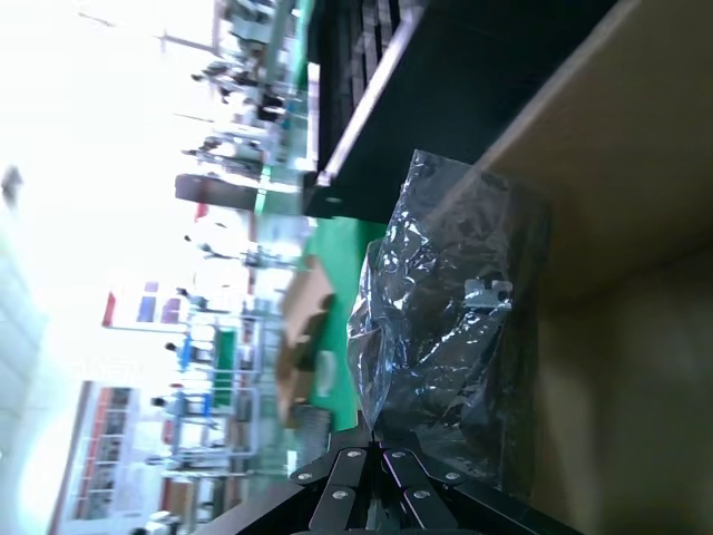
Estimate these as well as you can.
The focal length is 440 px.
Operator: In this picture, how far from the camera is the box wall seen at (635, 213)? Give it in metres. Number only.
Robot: 0.21
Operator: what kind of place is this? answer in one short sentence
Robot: it looks like a bright, busy workshop or factory space with people at workstations in the background.
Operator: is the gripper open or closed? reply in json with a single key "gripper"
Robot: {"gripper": "closed"}
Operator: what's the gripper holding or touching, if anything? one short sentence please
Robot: it seems to be holding a shiny, see-through plastic bag with something dark inside.
